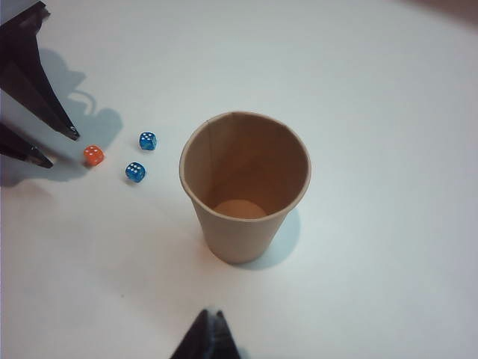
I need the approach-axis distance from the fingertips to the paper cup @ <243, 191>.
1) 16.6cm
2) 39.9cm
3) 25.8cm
1

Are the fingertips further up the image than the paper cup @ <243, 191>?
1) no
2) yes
1

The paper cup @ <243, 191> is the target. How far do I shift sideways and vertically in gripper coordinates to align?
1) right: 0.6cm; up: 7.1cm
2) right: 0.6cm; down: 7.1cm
2

